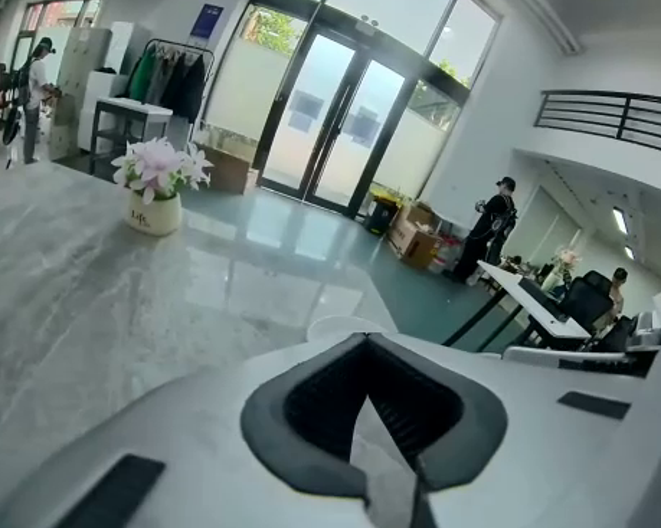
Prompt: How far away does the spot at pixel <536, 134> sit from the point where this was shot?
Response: approximately 2.18 m

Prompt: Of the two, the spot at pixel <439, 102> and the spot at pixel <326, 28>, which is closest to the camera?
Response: the spot at pixel <326, 28>

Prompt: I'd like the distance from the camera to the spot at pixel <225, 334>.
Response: approximately 0.31 m

